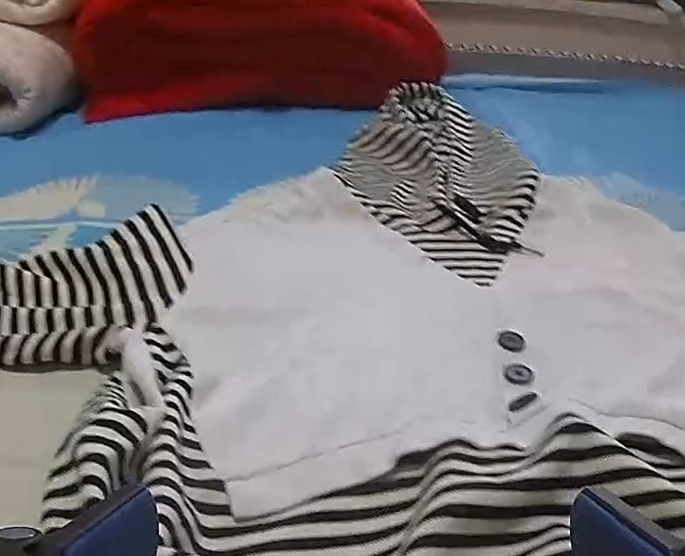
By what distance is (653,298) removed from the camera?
0.545 metres

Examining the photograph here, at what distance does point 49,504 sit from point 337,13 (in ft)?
2.775

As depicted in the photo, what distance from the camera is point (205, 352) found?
487mm

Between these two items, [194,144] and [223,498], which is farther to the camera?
[194,144]

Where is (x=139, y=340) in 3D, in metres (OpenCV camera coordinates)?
(-0.140, 0.042, 0.471)

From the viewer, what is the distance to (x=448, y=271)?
59.2cm

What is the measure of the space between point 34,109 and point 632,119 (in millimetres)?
961

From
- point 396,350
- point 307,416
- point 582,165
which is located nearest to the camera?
point 307,416

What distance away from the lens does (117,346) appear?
1.561 ft

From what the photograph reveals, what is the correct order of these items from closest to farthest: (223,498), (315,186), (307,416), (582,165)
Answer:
(223,498)
(307,416)
(315,186)
(582,165)

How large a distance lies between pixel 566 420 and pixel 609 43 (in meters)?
1.377

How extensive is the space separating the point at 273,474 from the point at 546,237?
1.268ft

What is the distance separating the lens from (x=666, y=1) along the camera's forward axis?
4.918ft

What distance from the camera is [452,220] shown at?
26.54 inches

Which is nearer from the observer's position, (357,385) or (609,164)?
(357,385)

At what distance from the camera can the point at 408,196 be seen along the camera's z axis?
0.733 meters

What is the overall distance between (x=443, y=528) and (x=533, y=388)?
5.95 inches

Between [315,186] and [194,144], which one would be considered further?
[194,144]

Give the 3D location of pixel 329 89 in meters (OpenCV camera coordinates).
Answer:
(-0.022, -0.293, 1.067)

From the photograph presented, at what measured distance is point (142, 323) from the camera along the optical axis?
508 mm

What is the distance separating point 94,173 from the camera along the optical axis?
84.0cm

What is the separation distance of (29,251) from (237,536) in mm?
434

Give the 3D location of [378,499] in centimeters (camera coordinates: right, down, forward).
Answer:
(1.9, 11.8, 35.9)
